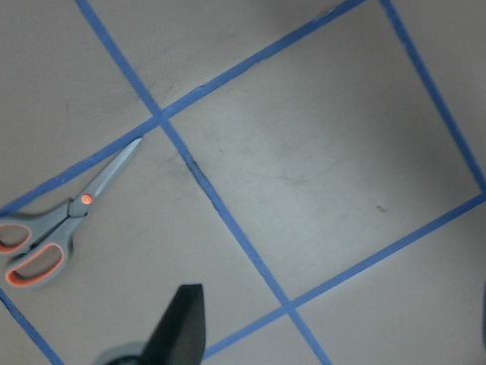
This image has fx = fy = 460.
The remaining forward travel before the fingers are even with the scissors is 286 millimeters.
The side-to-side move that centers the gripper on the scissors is 268 millimeters left.
